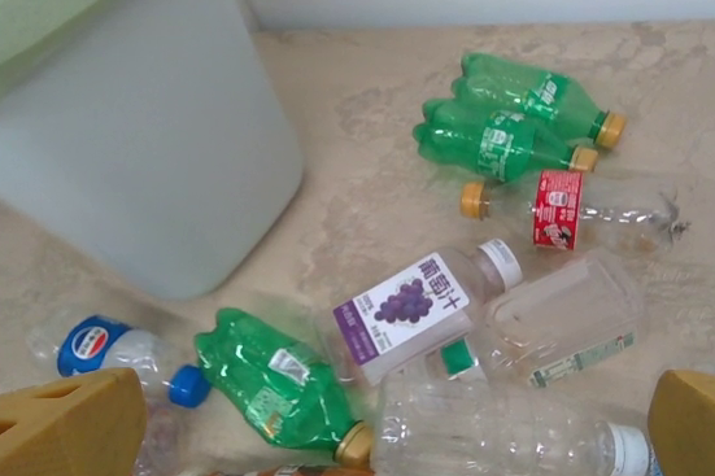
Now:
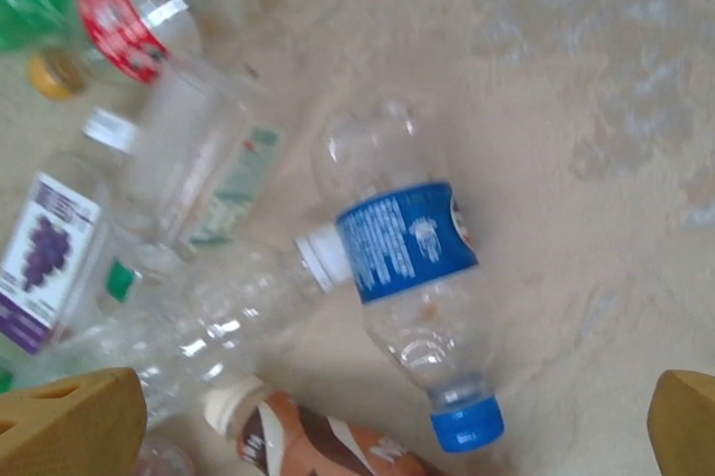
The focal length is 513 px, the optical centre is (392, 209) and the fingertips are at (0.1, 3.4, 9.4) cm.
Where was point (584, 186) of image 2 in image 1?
out of view
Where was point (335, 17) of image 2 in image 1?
[692, 287]
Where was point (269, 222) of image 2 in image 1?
[581, 393]
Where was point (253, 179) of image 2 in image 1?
[595, 359]
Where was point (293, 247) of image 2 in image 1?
[604, 426]
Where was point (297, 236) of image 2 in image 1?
[607, 421]
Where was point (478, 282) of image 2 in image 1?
out of view
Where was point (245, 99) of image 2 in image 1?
[639, 306]
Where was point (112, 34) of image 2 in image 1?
[551, 206]
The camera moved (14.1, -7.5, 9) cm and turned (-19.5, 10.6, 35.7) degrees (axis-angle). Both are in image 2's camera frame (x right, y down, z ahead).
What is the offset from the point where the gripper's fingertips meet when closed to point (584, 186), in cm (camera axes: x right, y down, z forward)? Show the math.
In image 1: out of view, so can't triangulate
Depth ≈ 25.0 cm
Right of the camera = (x − centre x) × depth / focal length = (584 − 392) × 25.0 / 513 = 9.4 cm
Down from the camera = (y − centre y) × depth / focal length = (186 − 209) × 25.0 / 513 = -1.1 cm
From the fingertips = (right, down, depth) − fingertips = (9.4, -1.1, 25.0) − (0.1, 3.4, 9.4) = (9.3, -4.5, 15.6) cm
Between the fingers? no
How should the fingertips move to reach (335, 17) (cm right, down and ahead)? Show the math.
In image 1: (692, 287)
Lens distortion: small
Corrected for the turn = (692, 287) rotated by (19.5, -10.6, -35.7) degrees = (532, -37)
Disparity in x = 532 − 335 = 197 px
Pixels from centre = 532 − 392 = 140 px
Depth = (focal length × move right − pixels from centre × move ahead) / disparity = (513 × 14.1 − 140 × 9) / 197 = (7233.3 − 1260) / 197 = 5973.3 / 197 = 30.3 cm
Right of the camera = (x − centre x) × depth / focal length = (335 − 392) × 30.3 / 513 = -3.4 cm
Down from the camera = (y − centre y) × depth / focal length = (17 − 209) × 30.3 / 513 = -11.3 cm
From the fingertips = (right, down, depth) − fingertips = (-3.4, -11.3, 30.3) − (0.1, 3.4, 9.4) = (-3.5, -14.7, 20.9) cm
Between the fingers? no
